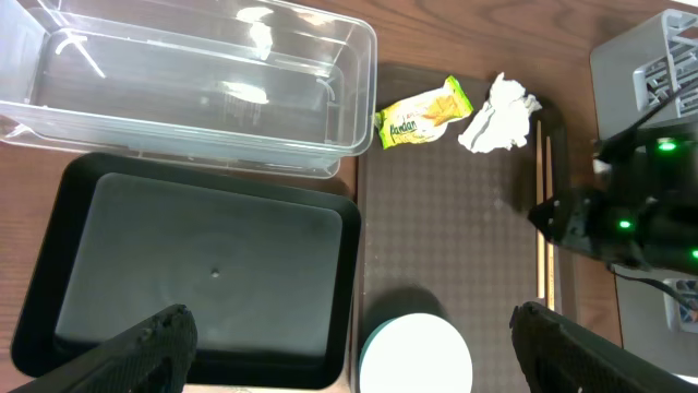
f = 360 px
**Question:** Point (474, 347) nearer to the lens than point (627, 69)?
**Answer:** Yes.

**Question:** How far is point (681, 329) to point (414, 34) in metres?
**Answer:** I get 0.486 m.

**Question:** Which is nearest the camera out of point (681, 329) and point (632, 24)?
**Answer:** Should be point (681, 329).

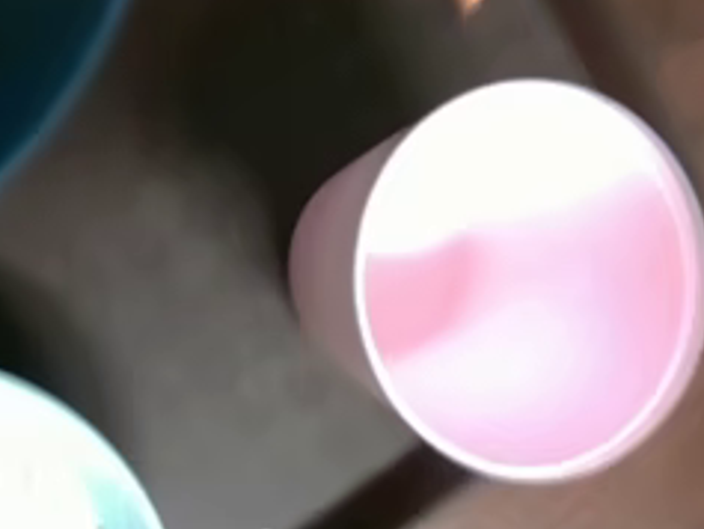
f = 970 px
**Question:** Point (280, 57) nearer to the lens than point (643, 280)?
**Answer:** No.

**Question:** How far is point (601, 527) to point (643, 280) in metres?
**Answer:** I get 0.113 m.

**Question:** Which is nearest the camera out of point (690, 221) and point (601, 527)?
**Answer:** Should be point (690, 221).

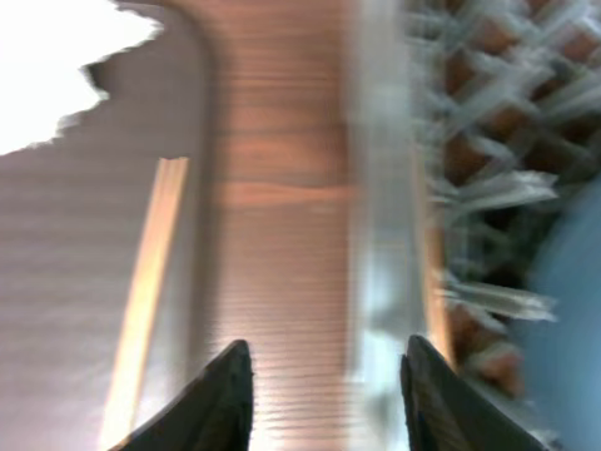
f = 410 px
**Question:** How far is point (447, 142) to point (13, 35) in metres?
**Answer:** I get 0.258 m.

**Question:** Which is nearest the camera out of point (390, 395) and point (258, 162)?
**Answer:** Should be point (390, 395).

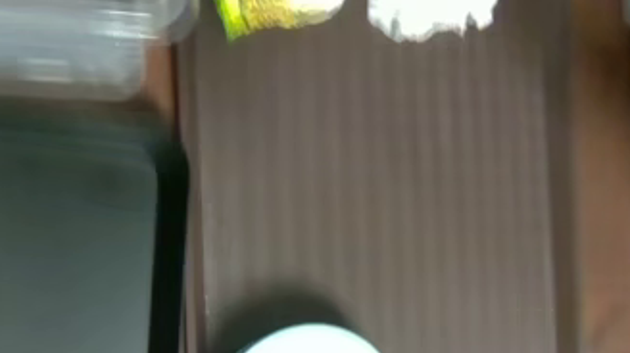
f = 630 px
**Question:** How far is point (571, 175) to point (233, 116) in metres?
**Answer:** I get 0.277 m.

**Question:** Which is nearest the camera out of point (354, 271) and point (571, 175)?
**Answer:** Should be point (354, 271).

